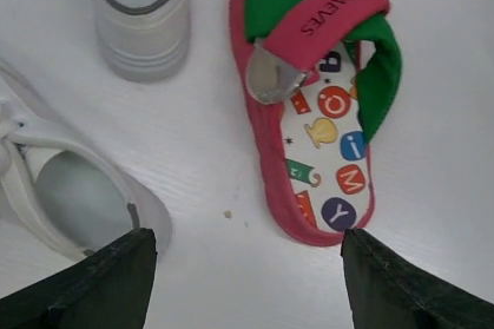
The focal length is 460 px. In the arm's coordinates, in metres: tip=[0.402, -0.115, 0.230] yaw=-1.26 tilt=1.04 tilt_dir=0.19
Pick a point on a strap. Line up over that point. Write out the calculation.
Strap: pixel (280, 10)
Where the gripper would land: (202, 246)
Gap right in the picture ≈ 0.049 m
Gap up in the picture ≈ 0.170 m
Picture right, in the arm's axes = (cos(yaw), sin(yaw)) = (cos(-1.26), sin(-1.26)) = (0.306, -0.952)
Picture up, in the arm's axes = (-sin(yaw), cos(yaw)) = (0.952, 0.306)
Move = gap right · picture right + gap up · picture up = 0.049 · (0.306, -0.952) + 0.170 · (0.952, 0.306) = (0.177, 0.005) m
Goal = tip + move = (0.402, -0.115) + (0.177, 0.005) = (0.579, -0.110) m
Length of the move = √(0.177² + 0.005²) = 0.177 m
Lined up to begin with (within 0.02 m)? 0.177 ≥ 0.02, so no
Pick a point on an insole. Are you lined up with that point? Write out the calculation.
Insole: pixel (78, 197)
Where the gripper would land: (202, 246)
Gap right in the picture ≈ -0.094 m
Gap up in the picture ≈ 0.038 m
Picture right, in the arm's axes = (cos(yaw), sin(yaw)) = (cos(-1.26), sin(-1.26)) = (0.306, -0.952)
Picture up, in the arm's axes = (-sin(yaw), cos(yaw)) = (0.952, 0.306)
Move = gap right · picture right + gap up · picture up = -0.094 · (0.306, -0.952) + 0.038 · (0.952, 0.306) = (0.007, 0.101) m
Goal = tip + move = (0.402, -0.115) + (0.007, 0.101) = (0.409, -0.014) m
Length of the move = √(0.007² + 0.101²) = 0.101 m
Lined up (within 0.02 m)? 0.101 ≥ 0.02, so no
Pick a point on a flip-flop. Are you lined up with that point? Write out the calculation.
Flip-flop: pixel (305, 4)
Where the gripper would land: (202, 246)
Gap right in the picture ≈ 0.063 m
Gap up in the picture ≈ 0.165 m
Picture right, in the arm's axes = (cos(yaw), sin(yaw)) = (cos(-1.26), sin(-1.26)) = (0.306, -0.952)
Picture up, in the arm's axes = (-sin(yaw), cos(yaw)) = (0.952, 0.306)
Move = gap right · picture right + gap up · picture up = 0.063 · (0.306, -0.952) + 0.165 · (0.952, 0.306) = (0.176, -0.009) m
Goal = tip + move = (0.402, -0.115) + (0.176, -0.009) = (0.578, -0.124) m
Length of the move = √(0.176² + (-0.009)²) = 0.176 m
Lined up (within 0.02 m)? 0.176 ≥ 0.02, so no
